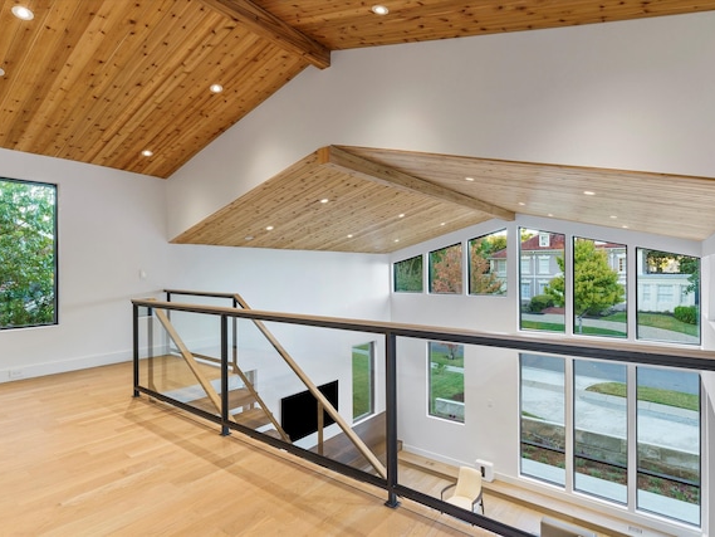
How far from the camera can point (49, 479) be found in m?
2.77

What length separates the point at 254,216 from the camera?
6736mm

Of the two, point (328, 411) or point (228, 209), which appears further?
point (228, 209)

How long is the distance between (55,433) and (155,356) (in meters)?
1.05

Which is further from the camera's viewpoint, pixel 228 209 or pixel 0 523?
pixel 228 209

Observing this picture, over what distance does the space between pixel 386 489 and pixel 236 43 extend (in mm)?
4259

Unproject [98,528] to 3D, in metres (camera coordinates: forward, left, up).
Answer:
(2.22, 1.35, -1.36)

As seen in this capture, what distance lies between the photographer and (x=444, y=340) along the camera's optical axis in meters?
2.06

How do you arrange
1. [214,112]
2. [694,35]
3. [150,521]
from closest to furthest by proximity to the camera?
[150,521] < [694,35] < [214,112]

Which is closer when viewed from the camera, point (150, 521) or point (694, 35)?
point (150, 521)

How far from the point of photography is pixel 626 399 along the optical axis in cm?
223

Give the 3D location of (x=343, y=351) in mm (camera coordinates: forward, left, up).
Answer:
(3601, 118, -709)

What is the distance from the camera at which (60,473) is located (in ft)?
9.37

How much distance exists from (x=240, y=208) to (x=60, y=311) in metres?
2.81

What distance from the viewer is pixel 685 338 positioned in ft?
26.5

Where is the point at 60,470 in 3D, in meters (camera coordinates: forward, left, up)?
(2.89, 2.01, -1.37)

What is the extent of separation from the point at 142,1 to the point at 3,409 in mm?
4155

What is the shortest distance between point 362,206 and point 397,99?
3130 mm

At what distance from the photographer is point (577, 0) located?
2849 mm

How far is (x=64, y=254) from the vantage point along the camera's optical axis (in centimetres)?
591

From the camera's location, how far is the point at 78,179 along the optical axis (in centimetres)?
613

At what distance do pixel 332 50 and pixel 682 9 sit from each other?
3.22m

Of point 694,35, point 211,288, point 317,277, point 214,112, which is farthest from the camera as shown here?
point 317,277
